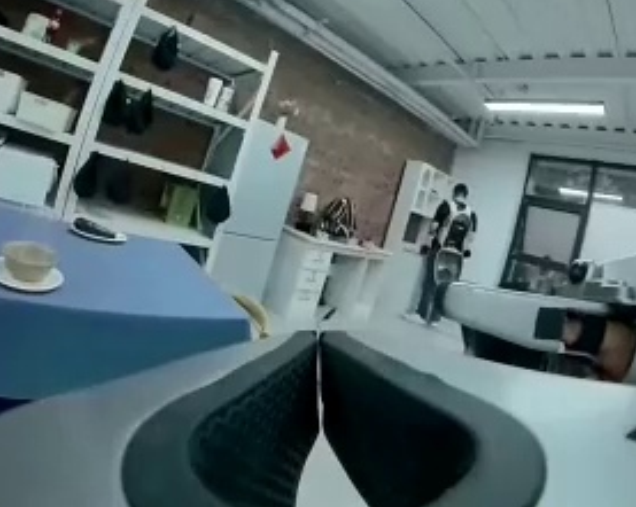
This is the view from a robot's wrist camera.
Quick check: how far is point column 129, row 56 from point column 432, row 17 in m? 2.51 metres
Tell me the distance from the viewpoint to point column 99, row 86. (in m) 1.52 metres
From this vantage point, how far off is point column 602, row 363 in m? 0.19 metres
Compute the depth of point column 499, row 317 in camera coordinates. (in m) 0.19 metres
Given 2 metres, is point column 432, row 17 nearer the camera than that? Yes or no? No
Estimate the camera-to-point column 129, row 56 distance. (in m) 2.03 metres
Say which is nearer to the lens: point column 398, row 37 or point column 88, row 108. Point column 88, row 108
